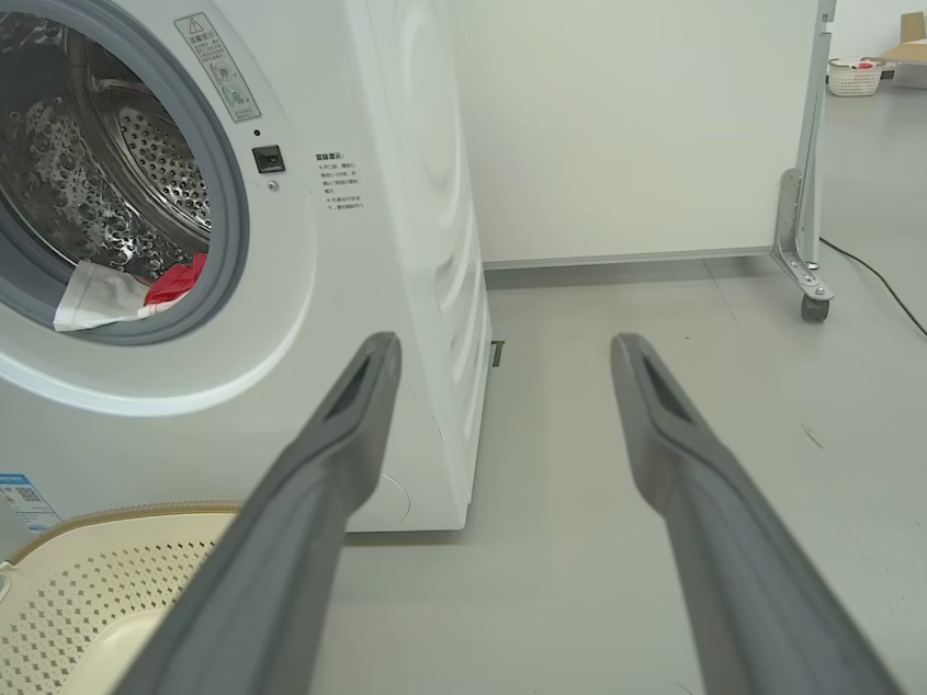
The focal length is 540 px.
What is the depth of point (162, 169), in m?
0.623
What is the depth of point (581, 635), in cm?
53.7
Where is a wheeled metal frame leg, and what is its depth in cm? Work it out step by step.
Location: (789, 197)
Endpoints: (780, 187), (813, 320)
Apparent size = √((813 − 780)² + (320 − 187)²) = 137 px
Physical size ≈ 25.3 cm
Depth = focal length × physical size / apparent size = 540 × 25.3 / 137 = 99.7 cm
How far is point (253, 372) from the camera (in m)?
0.544
